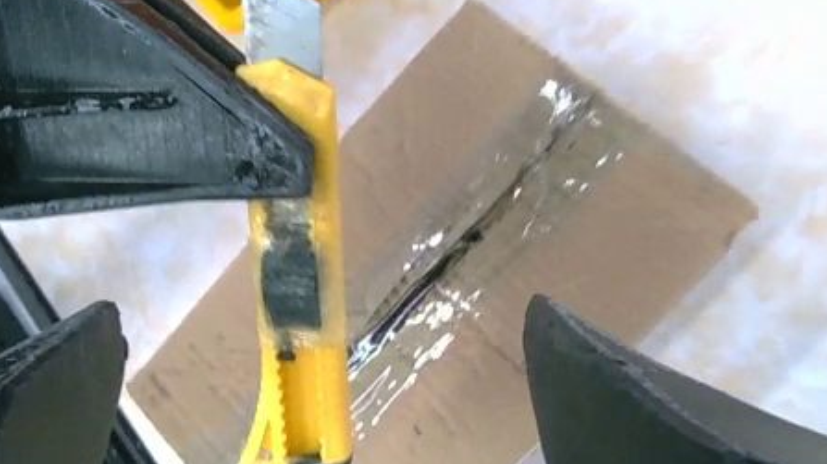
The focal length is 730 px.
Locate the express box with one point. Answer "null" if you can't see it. (x=493, y=250)
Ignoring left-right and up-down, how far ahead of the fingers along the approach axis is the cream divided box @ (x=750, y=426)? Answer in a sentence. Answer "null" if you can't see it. null
